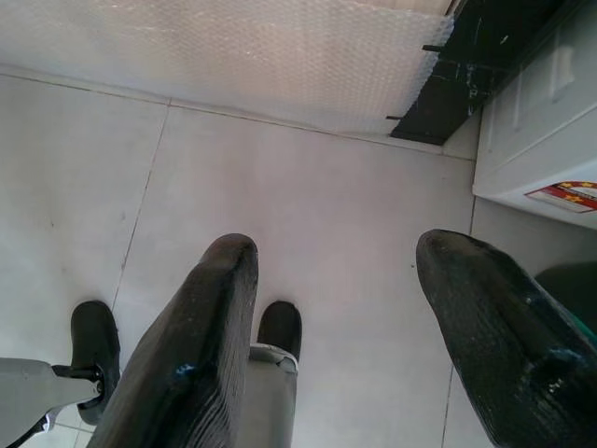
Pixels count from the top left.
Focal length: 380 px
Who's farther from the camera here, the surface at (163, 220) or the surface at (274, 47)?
surface at (163, 220)
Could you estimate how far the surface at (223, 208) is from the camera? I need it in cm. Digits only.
67.0
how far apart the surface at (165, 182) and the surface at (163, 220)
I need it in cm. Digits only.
7.0
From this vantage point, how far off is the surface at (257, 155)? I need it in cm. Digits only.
67.7
